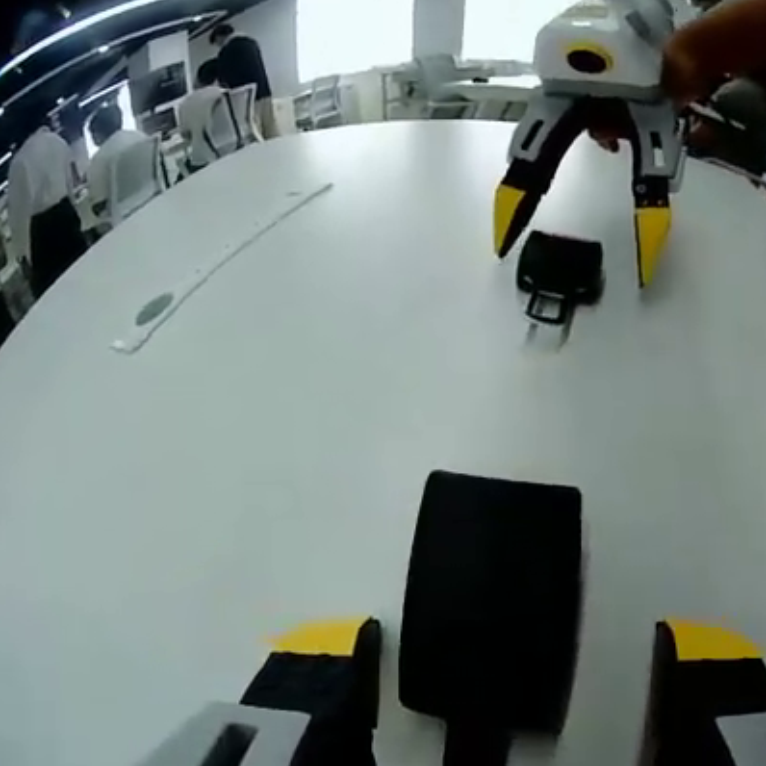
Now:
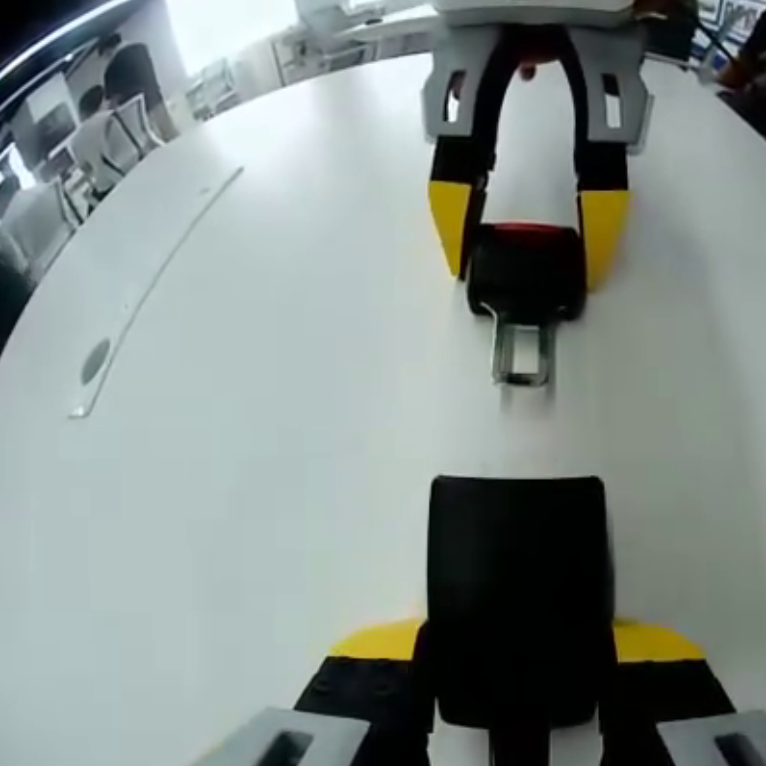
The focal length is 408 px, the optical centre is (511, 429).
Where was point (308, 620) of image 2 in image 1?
[286, 579]
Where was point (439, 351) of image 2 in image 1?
[475, 376]
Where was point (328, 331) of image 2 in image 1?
[379, 338]
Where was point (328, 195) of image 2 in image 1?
[406, 225]
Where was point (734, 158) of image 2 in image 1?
out of view
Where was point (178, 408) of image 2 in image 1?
[223, 368]
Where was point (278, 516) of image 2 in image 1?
[288, 481]
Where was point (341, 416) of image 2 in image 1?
[372, 410]
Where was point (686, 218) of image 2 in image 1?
[725, 307]
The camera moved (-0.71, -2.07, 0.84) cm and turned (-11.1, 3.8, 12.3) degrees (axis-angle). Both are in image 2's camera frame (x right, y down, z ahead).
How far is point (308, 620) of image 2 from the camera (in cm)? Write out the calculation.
In image 1: (286, 579)
Lens distortion: too large to triangulate
Depth by eye: about 12.0 cm
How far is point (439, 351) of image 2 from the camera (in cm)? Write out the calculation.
In image 1: (475, 376)
Lens distortion: small
With the camera's turn undone = (475, 376) rotated by (11.1, -3.8, -12.3) degrees = (426, 305)
Parallax in y = 305 - 351 = -46 px
Pixels from centre = 305 - 429 = -124 px
Depth = (focal length * move down - pixels from centre * move ahead) / parallax = (408 * (-2.07) - (-124) * 0.84) / (-46) = (-844.56 - (-104.16)) / (-46) = -740.4 / (-46) = 16.1 cm
